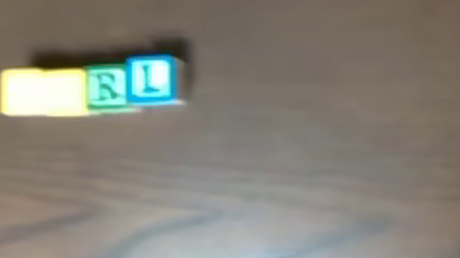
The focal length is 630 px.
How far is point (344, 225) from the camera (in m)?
0.414
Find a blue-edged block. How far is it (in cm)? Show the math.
Location: (154, 72)
Endpoints: (127, 80), (179, 80)
Size in pixels = 179 - 127 = 52 px
True size ≈ 3.5 cm
Depth = focal length · true size / size in pixels = 630 · 3.5 / 52 = 42.4 cm
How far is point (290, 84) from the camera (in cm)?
42.7
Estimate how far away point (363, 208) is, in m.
0.413
